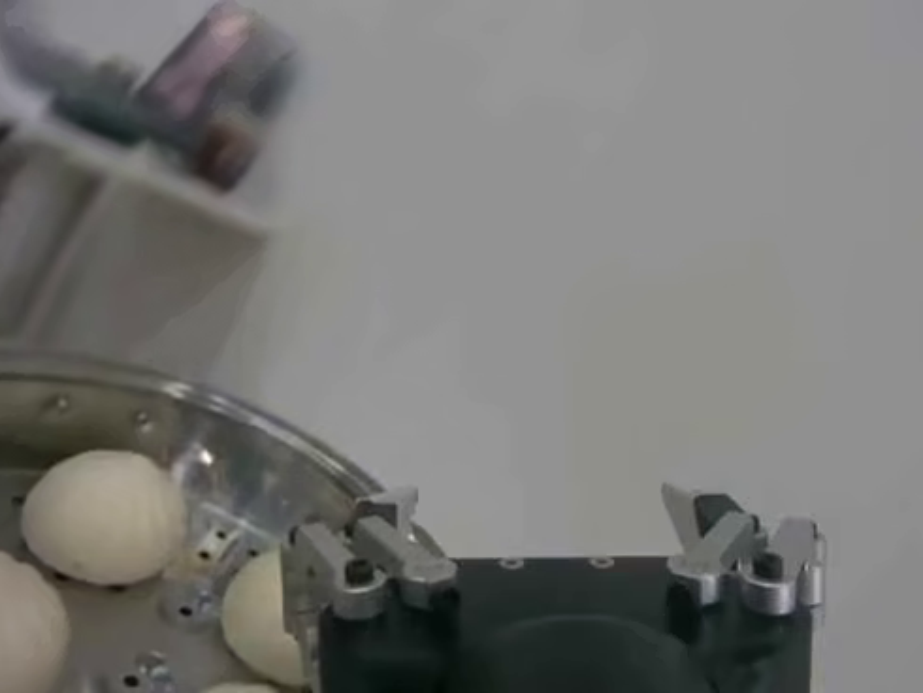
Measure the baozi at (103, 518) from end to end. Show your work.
Physical size ≈ 6.7 cm
Endpoints: (103, 451), (103, 586)
Apparent size = 586 - 451 = 135 px
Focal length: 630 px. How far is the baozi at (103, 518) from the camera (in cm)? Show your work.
Depth = focal length × physical size / apparent size = 630 × 6.7 / 135 = 31.3 cm
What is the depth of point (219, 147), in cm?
94.0
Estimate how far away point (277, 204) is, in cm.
100.6
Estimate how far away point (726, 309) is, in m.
0.533
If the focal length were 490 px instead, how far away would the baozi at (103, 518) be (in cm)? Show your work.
Depth = focal length × physical size / apparent size = 490 × 6.7 / 135 = 24.3 cm
